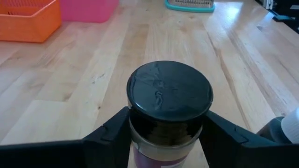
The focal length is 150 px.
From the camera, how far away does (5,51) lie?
27.1cm

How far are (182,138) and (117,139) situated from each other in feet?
0.11

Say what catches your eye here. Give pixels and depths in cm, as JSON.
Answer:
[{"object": "dark cap", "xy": [169, 93], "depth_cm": 8.1}]

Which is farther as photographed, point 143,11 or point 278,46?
point 143,11

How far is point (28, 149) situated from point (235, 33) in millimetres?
428

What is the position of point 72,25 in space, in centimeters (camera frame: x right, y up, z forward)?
(-18.4, 14.1, 35.0)

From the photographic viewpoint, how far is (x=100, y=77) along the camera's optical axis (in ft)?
0.78

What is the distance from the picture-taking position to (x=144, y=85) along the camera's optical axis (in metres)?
0.08

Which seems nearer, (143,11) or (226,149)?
(226,149)

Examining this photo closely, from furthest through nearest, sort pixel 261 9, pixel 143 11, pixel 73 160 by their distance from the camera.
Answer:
1. pixel 261 9
2. pixel 143 11
3. pixel 73 160

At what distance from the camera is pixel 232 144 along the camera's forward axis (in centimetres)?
6.7

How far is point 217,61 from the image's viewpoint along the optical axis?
27.9cm

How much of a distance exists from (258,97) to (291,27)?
1.100 feet

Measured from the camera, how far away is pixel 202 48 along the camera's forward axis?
0.31m

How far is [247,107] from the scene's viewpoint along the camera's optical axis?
209mm

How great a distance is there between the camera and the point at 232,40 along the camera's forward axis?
338mm

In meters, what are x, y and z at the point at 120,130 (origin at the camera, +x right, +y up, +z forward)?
(-0.015, -0.022, 0.072)

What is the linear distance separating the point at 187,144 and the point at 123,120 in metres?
0.04
